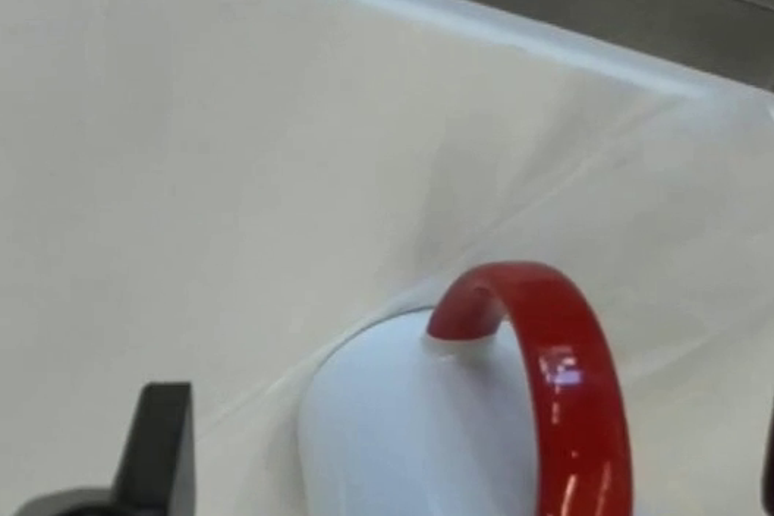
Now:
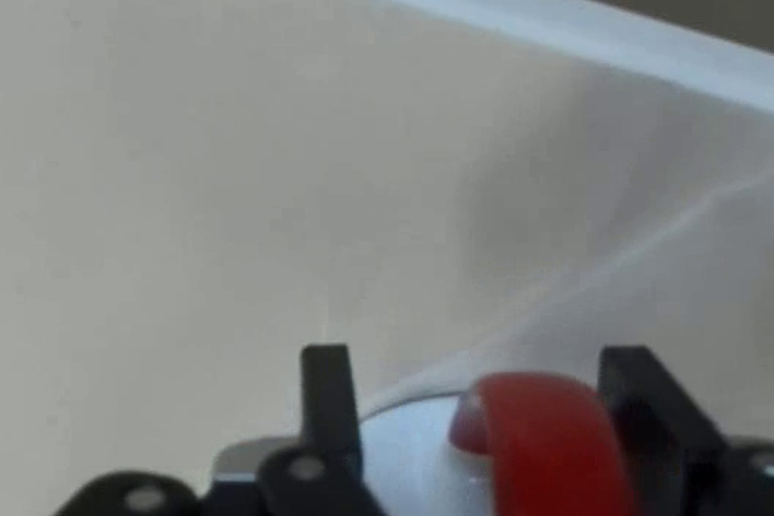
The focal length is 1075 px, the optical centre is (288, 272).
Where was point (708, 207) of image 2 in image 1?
[588, 156]
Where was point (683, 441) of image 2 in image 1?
on the gripper
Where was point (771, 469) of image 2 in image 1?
on the gripper
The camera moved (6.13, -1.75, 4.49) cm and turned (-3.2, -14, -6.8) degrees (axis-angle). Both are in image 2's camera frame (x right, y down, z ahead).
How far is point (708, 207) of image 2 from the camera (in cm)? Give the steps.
Same point in image 1: (588, 156)
Lens distortion: small
With the camera's turn undone = (588, 156) rotated by (3.2, 14, 6.8) degrees = (919, 136)
Shift in x = 919 - 708 = 211 px
Pixels from centre = 919 - 288 = 631 px
Depth = (focal length * move right - pixels from centre * move ahead) / shift = (1075 * 6.13 - 631 * 4.49) / 211 = (6589.75 - 2833.19) / 211 = 3756.56 / 211 = 17.8 cm
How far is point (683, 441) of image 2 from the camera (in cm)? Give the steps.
Same point in image 1: it moves with the camera, so can't triangulate
Depth ~ 13.5 cm
